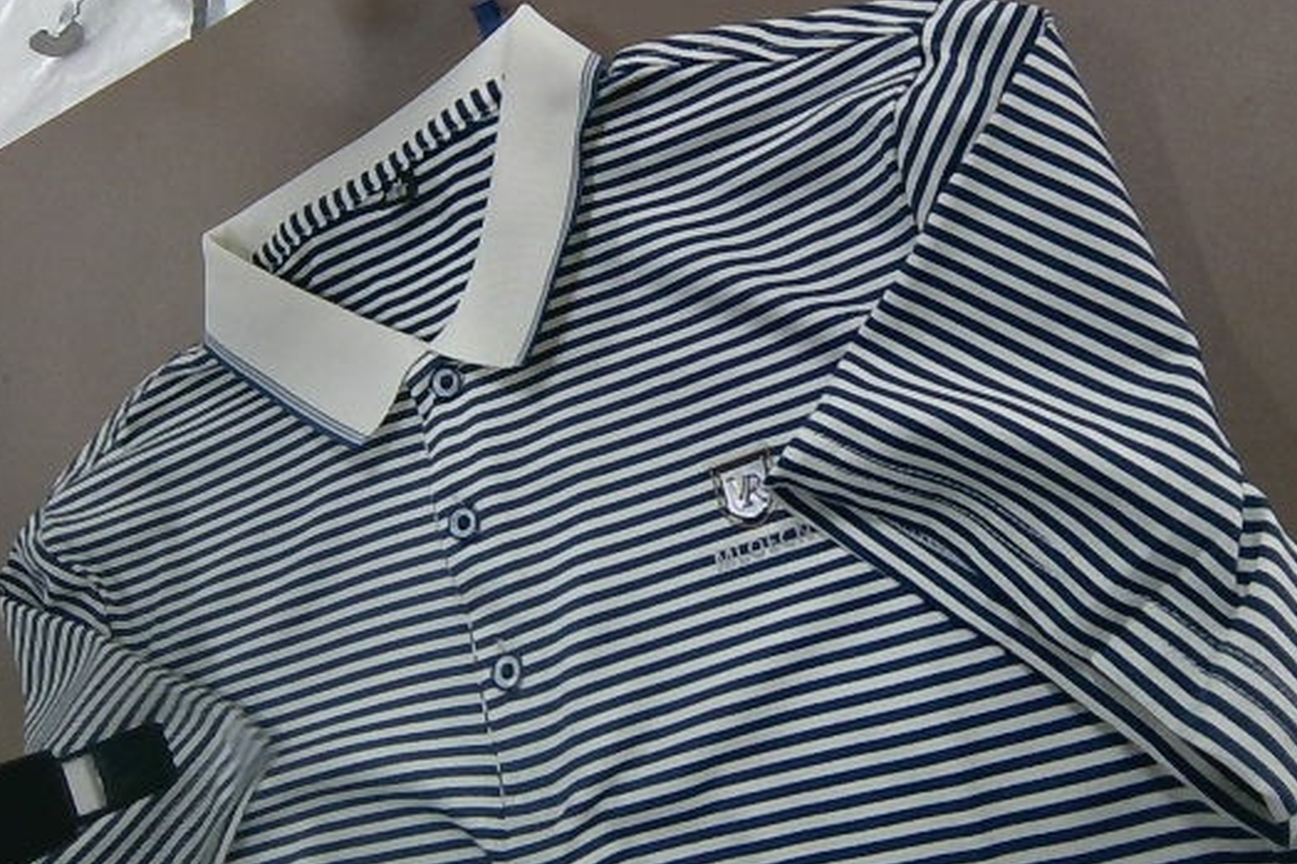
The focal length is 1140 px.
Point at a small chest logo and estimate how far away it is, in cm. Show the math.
Position in the image: (738, 481)
Edge pixels: (738, 462), (758, 521)
Apparent size = sqrt((758 - 738)**2 + (521 - 462)**2) = 62 px
Real size ~ 1.9 cm
Depth = focal length * real size / apparent size = 1140 * 1.9 / 62 = 34.9 cm
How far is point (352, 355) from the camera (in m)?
0.413
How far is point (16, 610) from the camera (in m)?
0.455
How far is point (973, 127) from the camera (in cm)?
32.3
